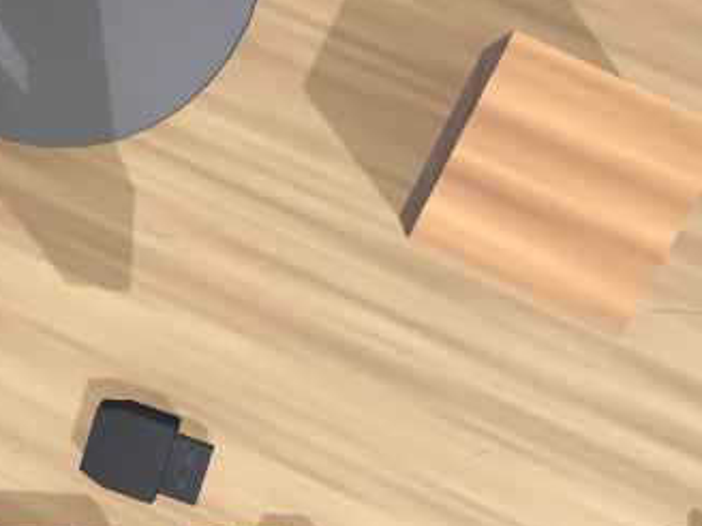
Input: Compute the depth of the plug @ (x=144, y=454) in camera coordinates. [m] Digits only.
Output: 0.20
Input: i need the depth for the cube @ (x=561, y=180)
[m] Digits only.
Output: 0.16
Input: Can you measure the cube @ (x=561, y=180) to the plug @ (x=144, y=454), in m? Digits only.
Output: 0.11
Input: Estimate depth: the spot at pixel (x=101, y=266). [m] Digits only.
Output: 0.20
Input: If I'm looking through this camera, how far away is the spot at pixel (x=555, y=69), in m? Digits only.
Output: 0.16
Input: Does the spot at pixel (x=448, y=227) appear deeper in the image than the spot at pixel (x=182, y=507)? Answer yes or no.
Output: No
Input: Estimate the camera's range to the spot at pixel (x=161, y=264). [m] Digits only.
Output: 0.20
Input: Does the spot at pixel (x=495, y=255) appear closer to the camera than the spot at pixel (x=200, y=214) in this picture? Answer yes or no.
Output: Yes
